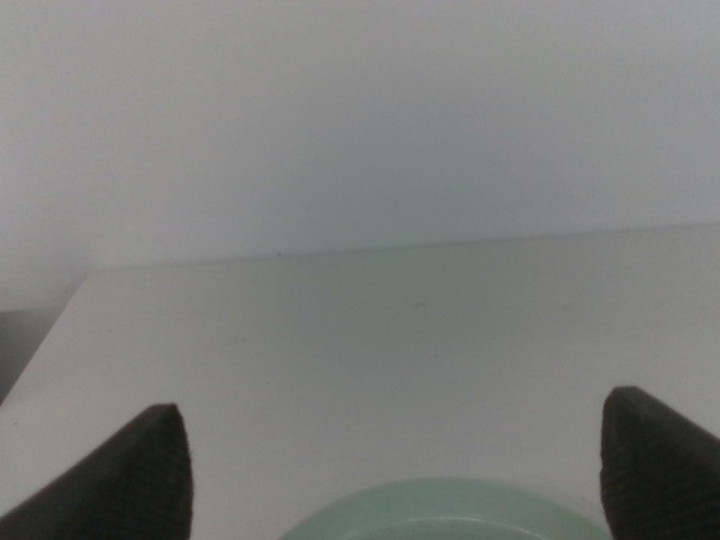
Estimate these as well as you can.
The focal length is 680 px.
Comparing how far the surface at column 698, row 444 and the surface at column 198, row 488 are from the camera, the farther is the surface at column 198, row 488.
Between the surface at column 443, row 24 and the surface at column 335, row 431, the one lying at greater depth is the surface at column 443, row 24.
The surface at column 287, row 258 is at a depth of 0.659 m.
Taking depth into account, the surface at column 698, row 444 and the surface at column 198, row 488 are 0.331 m apart.
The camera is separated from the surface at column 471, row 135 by 0.616 m.
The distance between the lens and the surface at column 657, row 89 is 0.608 m.
